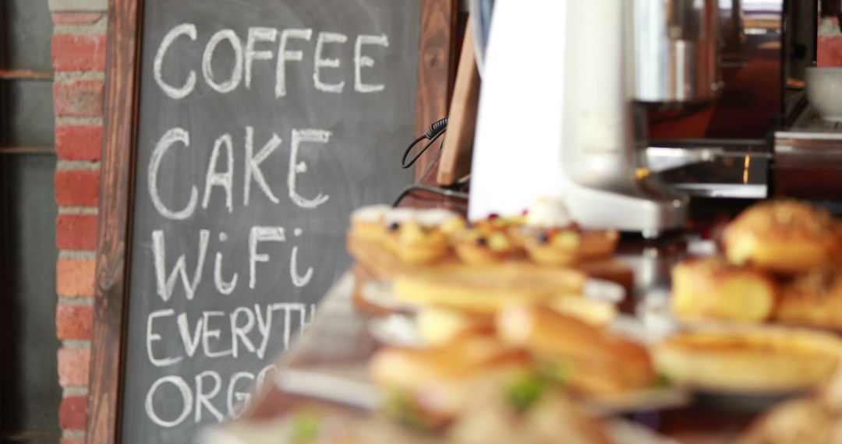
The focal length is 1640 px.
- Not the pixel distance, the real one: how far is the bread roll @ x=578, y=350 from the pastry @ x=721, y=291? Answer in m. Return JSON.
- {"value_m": 0.31}
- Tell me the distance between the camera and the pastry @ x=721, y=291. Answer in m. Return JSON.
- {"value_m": 1.70}
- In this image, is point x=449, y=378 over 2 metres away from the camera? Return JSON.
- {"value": false}
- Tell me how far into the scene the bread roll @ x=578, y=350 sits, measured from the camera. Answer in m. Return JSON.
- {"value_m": 1.45}
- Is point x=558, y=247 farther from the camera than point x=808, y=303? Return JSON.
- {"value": true}
